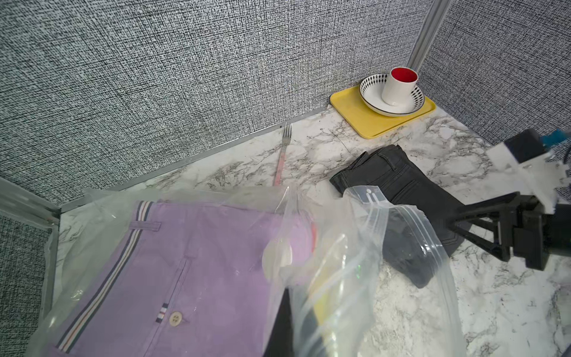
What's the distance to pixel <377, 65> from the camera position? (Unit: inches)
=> Estimated at 27.3 in.
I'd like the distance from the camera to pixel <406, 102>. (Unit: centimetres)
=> The depth is 63.8 cm.
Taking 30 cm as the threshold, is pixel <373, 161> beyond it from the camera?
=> yes
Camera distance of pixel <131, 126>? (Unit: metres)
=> About 0.458 m from the camera.
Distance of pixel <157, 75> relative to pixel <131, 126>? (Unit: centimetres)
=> 13.0 cm
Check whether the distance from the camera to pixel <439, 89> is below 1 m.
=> yes
